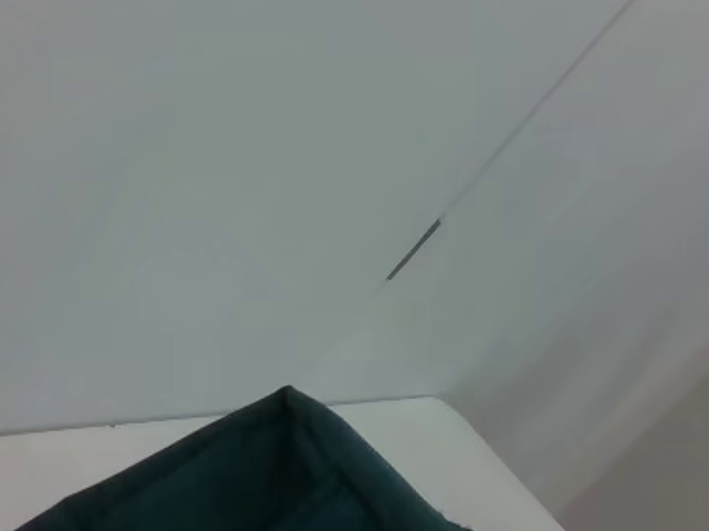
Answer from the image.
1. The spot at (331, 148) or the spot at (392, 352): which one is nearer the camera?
The spot at (331, 148), it seems.
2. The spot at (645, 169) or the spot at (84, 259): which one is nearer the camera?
The spot at (84, 259), it seems.
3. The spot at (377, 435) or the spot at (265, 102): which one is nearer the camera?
The spot at (265, 102), it seems.
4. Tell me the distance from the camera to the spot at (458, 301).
About 721 mm from the camera.
